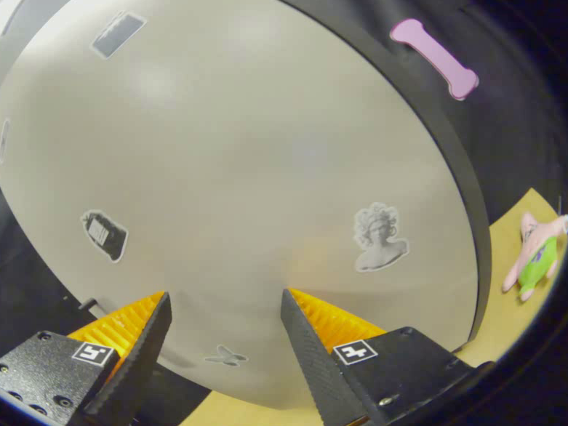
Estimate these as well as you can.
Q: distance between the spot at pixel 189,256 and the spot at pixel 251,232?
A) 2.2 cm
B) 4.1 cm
B
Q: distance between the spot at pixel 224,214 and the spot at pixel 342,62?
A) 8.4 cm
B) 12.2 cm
B
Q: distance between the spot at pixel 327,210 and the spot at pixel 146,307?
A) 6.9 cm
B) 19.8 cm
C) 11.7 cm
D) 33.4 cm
C
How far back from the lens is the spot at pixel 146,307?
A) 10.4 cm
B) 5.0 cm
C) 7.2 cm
A
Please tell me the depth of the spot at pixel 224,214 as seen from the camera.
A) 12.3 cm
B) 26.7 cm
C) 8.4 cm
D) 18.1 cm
A
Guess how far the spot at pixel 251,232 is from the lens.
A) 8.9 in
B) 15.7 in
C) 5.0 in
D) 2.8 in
C
